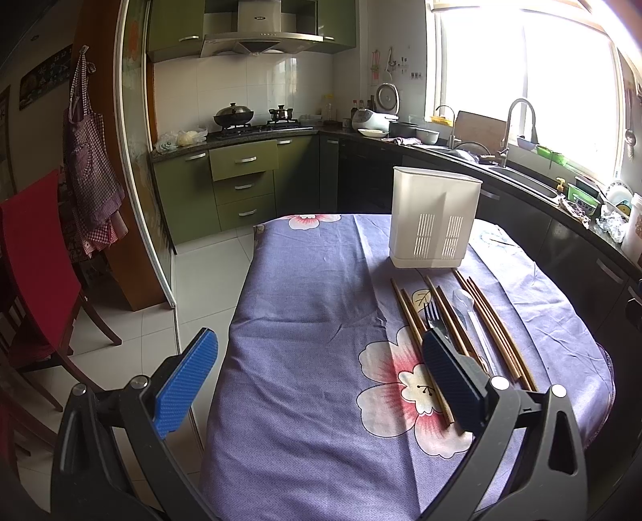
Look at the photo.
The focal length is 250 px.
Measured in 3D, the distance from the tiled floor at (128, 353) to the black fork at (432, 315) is 55.0 inches.
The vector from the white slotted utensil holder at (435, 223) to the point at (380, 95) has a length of 68.5 inches.
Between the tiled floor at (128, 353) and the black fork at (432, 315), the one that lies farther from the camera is the tiled floor.
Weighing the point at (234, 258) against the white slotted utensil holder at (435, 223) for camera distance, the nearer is the white slotted utensil holder at (435, 223).
